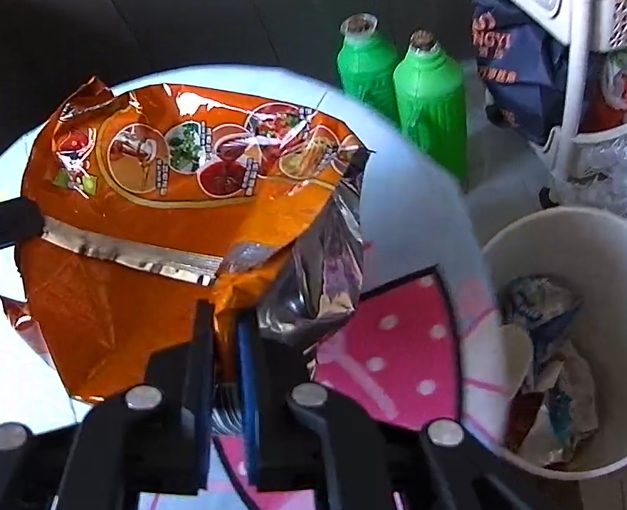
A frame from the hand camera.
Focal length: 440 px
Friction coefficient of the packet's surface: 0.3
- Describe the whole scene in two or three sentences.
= A dark gripper holds a crinkled packet with food pictures on it over a round table decorated with a pink, white-spotted design. Two matching bottle-shaped containers stand behind the table on a grey floor. To the right are an open bin with rubbish inside and part of a white rack with bags.
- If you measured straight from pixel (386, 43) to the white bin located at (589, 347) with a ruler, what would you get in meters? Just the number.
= 0.634
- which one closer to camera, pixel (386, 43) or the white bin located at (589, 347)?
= white bin located at (589, 347)
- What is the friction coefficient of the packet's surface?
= The packet's surface has a friction coefficient of 0.3.
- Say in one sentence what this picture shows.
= A black gripper is holding a shiny food packet above a round table, with an open bin on the floor beside it.
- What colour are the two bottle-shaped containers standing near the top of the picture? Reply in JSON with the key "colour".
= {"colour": "green"}
